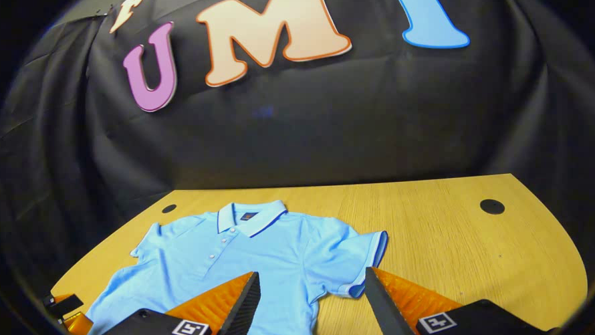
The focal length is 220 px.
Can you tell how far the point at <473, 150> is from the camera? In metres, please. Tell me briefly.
About 0.387 m from the camera.
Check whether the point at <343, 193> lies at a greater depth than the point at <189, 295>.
Yes
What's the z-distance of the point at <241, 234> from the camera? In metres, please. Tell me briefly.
Depth: 0.403 m.
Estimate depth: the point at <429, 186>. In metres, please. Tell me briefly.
It's about 0.415 m away.
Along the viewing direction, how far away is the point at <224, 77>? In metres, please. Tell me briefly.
It's roughly 0.472 m from the lens.
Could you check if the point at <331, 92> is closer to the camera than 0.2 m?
No
